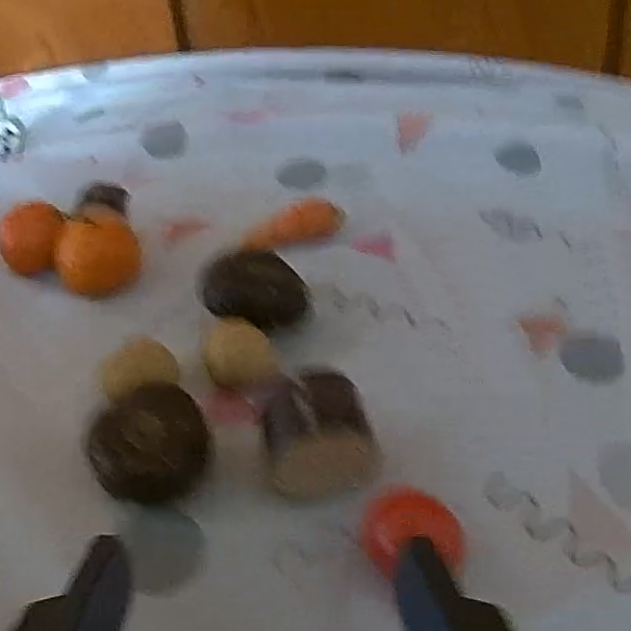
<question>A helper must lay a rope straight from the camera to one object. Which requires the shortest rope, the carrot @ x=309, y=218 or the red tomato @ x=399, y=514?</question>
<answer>the red tomato</answer>
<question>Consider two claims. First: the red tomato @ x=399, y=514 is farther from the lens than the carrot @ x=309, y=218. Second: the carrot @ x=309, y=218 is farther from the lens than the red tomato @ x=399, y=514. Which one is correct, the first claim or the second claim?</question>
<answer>the second claim</answer>
